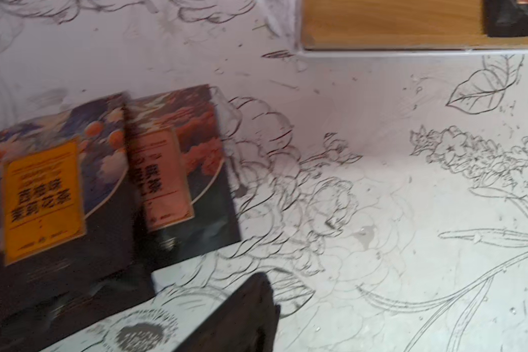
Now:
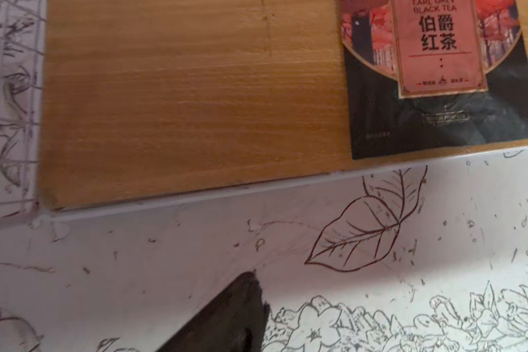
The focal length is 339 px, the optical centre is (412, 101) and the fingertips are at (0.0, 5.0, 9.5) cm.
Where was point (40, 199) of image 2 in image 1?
[298, 41]
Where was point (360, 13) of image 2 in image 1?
out of view
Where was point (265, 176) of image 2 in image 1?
[430, 43]
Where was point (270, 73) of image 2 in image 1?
out of view
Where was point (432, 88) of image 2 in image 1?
out of view
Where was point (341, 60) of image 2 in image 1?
out of view
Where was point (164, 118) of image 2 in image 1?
out of view
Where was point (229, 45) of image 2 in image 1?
out of view
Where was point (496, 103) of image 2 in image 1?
out of view
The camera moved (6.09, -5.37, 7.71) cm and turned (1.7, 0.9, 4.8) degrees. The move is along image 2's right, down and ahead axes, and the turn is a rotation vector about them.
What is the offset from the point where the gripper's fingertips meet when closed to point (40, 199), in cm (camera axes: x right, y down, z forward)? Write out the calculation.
Same point in image 1: (298, 41)
Lens distortion: small
Corrected for the turn = (298, 41) rotated by (-1.7, -0.9, -4.8) degrees = (288, 61)
Disparity in x = 288 - 40 = 248 px
Pixels from centre = 288 - 412 = -124 px
Depth = (focal length · move right - pixels from centre · move ahead) / disparity = (339 · 6.09 - (-124) · 7.71) / 248 = (2064.51 - (-956.04)) / 248 = 3020.55 / 248 = 12.2 cm
Right of the camera ≈ -13.4 cm
Down from the camera ≈ 3.3 cm
From the fingertips = (right, down, depth) - fingertips = (-13.4, 3.3, 12.2) - (0.0, 5.0, 9.5) = (-13.4, -1.7, 2.7) cm
Would closing now pinch that exact spot? no
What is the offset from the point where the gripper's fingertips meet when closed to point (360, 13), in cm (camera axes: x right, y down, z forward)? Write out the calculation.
Same point in image 1: out of view, so can't triangulate
Depth by eye ≈ 13.6 cm
Right of the camera ≈ -2.1 cm
Down from the camera ≈ -3.3 cm
From the fingertips = (right, down, depth) - fingertips = (-2.1, -3.3, 13.6) - (0.0, 5.0, 9.5) = (-2.1, -8.3, 4.1) cm
Would closing now pinch that exact spot? no
